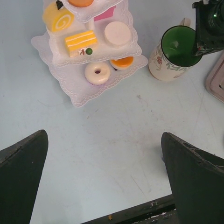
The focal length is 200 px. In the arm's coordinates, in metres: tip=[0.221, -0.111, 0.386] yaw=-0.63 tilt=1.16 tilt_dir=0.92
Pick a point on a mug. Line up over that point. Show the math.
Mug: at (172, 53)
Where the gripper would land: (96, 159)
Offset right in the picture ≈ 0.169 m
Offset up in the picture ≈ 0.227 m
Picture right, in the arm's axes = (cos(yaw), sin(yaw)) = (cos(-0.63), sin(-0.63)) = (0.808, -0.589)
Picture up, in the arm's axes = (-sin(yaw), cos(yaw)) = (0.589, 0.808)
Move = offset right · picture right + offset up · picture up = 0.169 · (0.808, -0.589) + 0.227 · (0.589, 0.808) = (0.270, 0.084) m
New position = tip + move = (0.221, -0.111) + (0.270, 0.084) = (0.491, -0.027) m
Length of the move = √(0.270² + 0.084²) = 0.283 m
Lined up already (within 0.02 m)? 0.283 ≥ 0.02, so no
